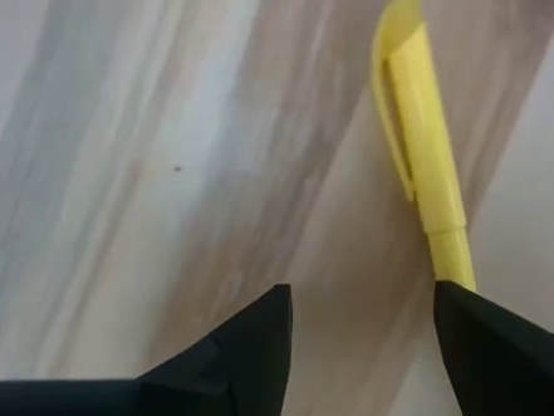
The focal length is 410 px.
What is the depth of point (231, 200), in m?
0.115
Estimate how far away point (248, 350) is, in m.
0.069
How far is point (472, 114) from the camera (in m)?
0.116
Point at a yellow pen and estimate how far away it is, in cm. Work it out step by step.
Pixel: (401, 48)
Edge pixels: (392, 154), (448, 142)
Span in pixels = sqrt((448 - 392)**2 + (154 - 142)**2) = 57 px
Real span ~ 1.6 cm
Depth = focal length * real span / span in pixels = 410 * 1.6 / 57 = 11.5 cm
